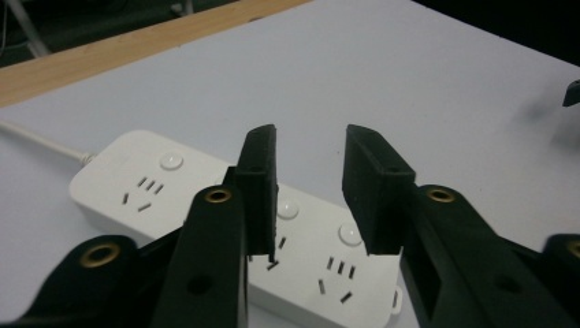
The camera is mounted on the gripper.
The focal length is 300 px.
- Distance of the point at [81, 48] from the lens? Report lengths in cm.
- 36.9 cm
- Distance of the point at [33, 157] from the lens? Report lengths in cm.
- 23.3 cm
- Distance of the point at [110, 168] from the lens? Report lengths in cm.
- 19.4 cm
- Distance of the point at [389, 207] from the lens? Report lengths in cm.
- 8.3 cm
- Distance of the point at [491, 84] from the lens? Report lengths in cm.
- 36.6 cm
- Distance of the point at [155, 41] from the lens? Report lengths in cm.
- 39.3 cm
